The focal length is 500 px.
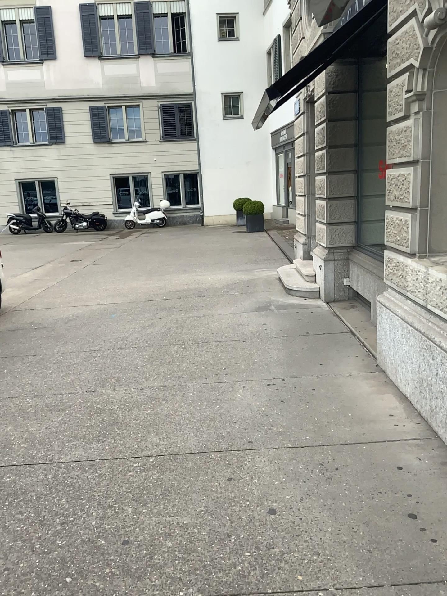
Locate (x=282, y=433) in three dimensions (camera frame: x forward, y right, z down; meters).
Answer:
(3.30, 0.39, 0.94)

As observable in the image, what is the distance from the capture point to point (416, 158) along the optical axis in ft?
11.1

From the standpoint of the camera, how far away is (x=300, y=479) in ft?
9.10

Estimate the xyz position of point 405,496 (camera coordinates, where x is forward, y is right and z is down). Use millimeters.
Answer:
(2574, 945, 1059)

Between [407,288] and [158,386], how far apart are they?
216 cm

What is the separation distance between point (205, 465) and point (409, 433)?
1328 millimetres

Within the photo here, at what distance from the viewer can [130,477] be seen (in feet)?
9.54

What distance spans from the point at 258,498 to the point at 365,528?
564mm

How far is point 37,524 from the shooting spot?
8.42 ft

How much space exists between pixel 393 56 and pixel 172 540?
143 inches

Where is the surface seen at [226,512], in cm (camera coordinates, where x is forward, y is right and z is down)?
(255, 2, 113)

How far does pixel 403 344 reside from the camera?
145 inches

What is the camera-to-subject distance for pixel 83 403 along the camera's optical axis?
13.1ft

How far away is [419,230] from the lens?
11.4ft

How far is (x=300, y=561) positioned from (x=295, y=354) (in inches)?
106

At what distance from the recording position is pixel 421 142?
3.34m

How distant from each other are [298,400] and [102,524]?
1.75 metres

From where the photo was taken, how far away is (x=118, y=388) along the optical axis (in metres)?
4.24
